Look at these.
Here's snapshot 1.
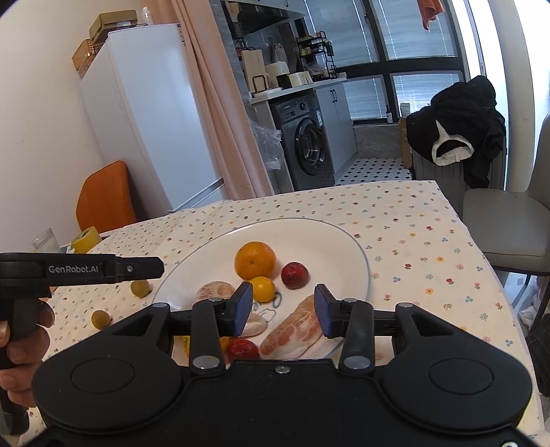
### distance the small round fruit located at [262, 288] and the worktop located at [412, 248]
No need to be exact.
Just about 159 mm.

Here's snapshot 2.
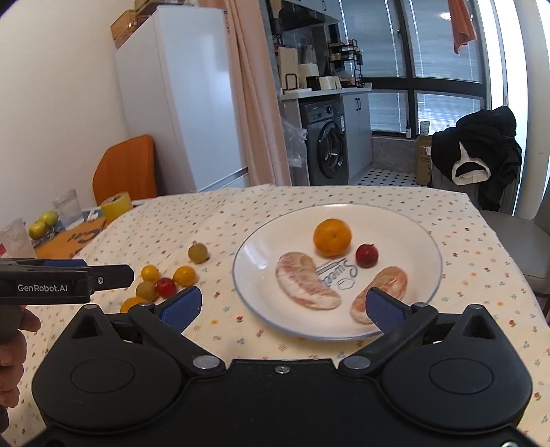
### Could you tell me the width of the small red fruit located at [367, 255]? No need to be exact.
About 25 mm, judging by the image.

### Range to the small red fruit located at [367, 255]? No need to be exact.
I'd estimate 256 mm.

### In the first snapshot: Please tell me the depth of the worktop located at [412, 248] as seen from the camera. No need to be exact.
About 245 mm.

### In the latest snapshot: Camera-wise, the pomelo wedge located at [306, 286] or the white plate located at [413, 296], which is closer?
The white plate, by the look of it.

